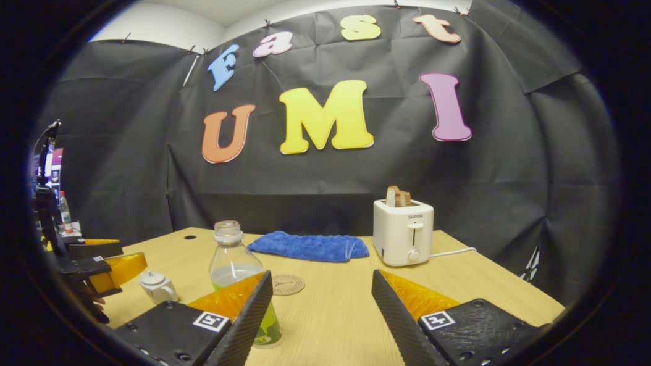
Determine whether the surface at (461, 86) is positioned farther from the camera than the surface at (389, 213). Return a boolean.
true

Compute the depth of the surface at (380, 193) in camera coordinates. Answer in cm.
64.1 cm

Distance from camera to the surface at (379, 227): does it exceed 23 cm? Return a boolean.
true

